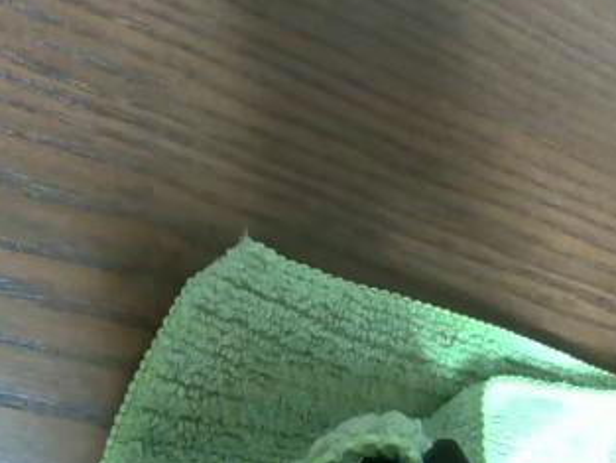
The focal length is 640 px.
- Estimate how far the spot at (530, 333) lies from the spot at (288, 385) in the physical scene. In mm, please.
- 75 mm
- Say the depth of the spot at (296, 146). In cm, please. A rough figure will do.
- 16 cm
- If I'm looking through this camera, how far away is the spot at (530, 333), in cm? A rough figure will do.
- 18 cm
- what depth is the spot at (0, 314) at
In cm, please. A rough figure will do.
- 14 cm
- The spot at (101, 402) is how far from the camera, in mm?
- 146 mm
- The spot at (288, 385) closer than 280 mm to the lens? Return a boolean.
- true
